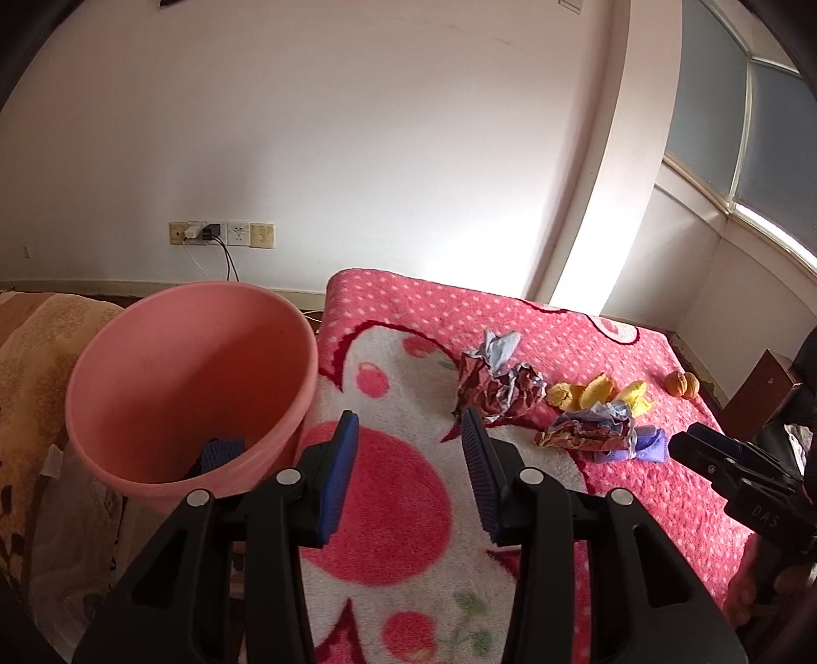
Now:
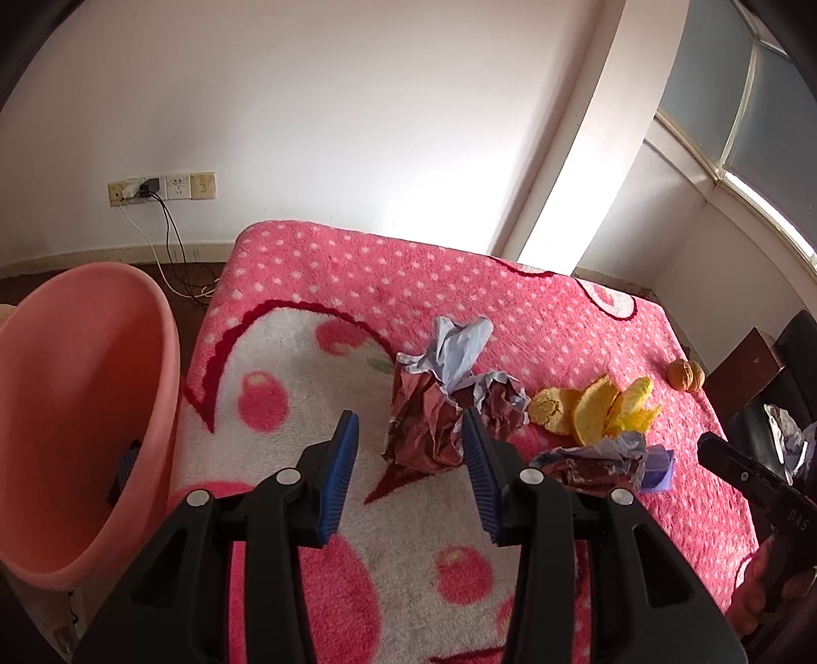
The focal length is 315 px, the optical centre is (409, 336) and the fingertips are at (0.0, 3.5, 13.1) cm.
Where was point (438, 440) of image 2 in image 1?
[488, 398]
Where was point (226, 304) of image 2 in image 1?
[341, 319]
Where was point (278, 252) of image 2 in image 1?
[369, 290]
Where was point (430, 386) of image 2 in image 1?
[482, 367]
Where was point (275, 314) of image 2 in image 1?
[374, 329]
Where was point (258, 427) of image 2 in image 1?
[370, 394]
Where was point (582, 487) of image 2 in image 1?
[585, 437]
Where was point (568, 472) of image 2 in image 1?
[574, 427]
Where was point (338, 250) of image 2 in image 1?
[411, 292]
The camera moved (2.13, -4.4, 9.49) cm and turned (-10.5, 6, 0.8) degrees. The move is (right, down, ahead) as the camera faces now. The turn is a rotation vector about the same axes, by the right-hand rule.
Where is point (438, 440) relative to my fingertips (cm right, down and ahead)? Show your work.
In image 1: (488, 398)
Lens distortion: small
With the camera's turn undone = (488, 398) rotated by (10.5, -6, -0.8) degrees = (453, 338)
Parallax in y = 338 - 440 = -102 px
Pixels from centre = 338 - 336 = 2 px
Depth = (focal length * move down - pixels from centre * move ahead) / parallax = (315 * (-4.4) - 2 * 9.49) / (-102) = (-1386 - 18.98) / (-102) = -1404.98 / (-102) = 13.8 cm
Right of the camera ≈ 1.3 cm
Down from the camera ≈ 4.8 cm
From the fingertips = (right, down, depth) - fingertips = (1.3, 4.8, 13.8) - (0.0, 3.5, 13.1) = (1.3, 1.3, 0.7) cm
Between the fingers? maybe
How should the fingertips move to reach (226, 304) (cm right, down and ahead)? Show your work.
In image 1: (341, 319)
Lens distortion: too large to triangulate
Estimated depth ≈ 16.9 cm
Right of the camera ≈ -11.2 cm
Down from the camera ≈ -2.0 cm
From the fingertips = (right, down, depth) - fingertips = (-11.2, -2.0, 16.9) - (0.0, 3.5, 13.1) = (-11.2, -5.5, 3.8) cm
Between the fingers? no
